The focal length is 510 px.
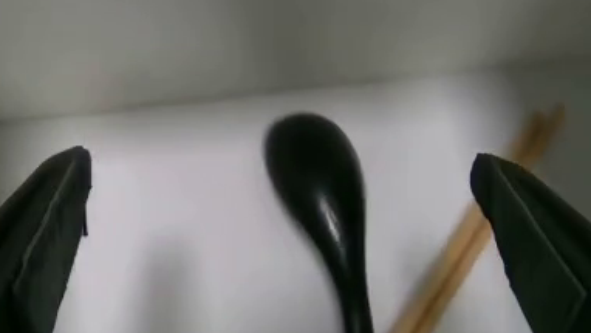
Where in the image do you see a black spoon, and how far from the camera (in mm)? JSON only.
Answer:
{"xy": [319, 203], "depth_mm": 195}

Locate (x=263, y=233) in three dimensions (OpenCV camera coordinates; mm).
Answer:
(-13, 28, 208)

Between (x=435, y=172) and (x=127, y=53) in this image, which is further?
(x=435, y=172)

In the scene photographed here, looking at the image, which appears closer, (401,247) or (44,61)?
(44,61)

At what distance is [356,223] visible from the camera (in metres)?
0.199

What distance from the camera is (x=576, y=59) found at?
24.2cm

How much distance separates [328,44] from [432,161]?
71 millimetres

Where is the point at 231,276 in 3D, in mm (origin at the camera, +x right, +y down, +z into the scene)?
(-26, 45, 203)

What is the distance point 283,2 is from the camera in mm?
162

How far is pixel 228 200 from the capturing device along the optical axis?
8.31 inches

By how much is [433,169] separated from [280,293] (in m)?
0.084

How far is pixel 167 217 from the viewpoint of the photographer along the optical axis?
206 millimetres

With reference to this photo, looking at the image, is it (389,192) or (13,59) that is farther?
(389,192)

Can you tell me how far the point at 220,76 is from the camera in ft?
0.646

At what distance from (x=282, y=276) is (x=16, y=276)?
13.5 cm

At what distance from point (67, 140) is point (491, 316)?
0.622ft

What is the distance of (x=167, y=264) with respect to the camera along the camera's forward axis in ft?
0.661

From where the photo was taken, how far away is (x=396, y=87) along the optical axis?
22.7 cm
